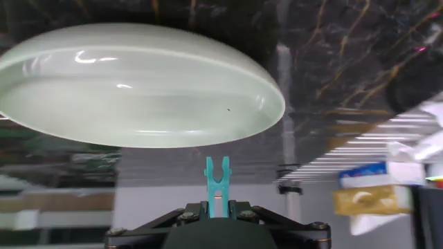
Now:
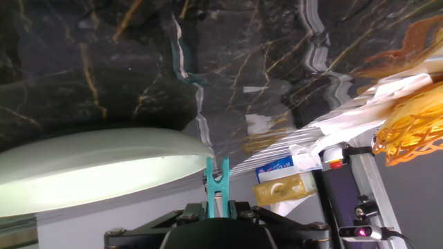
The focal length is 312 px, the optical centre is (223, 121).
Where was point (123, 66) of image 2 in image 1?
out of view
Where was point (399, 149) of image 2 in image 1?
out of view
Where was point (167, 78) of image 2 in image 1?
out of view
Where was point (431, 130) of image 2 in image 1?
out of view
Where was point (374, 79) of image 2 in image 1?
out of view
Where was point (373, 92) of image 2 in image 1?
out of view
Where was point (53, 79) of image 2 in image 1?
out of view
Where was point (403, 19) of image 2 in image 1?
out of view
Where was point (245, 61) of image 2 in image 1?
out of view
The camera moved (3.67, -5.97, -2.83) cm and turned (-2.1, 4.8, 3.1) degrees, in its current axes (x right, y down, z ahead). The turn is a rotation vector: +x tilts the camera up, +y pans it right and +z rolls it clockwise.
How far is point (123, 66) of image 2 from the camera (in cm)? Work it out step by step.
Same point in image 1: out of view, so can't triangulate
Depth ≈ 14.2 cm
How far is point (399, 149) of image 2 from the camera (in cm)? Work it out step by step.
Same point in image 1: out of view, so can't triangulate
Depth ≈ 34.5 cm
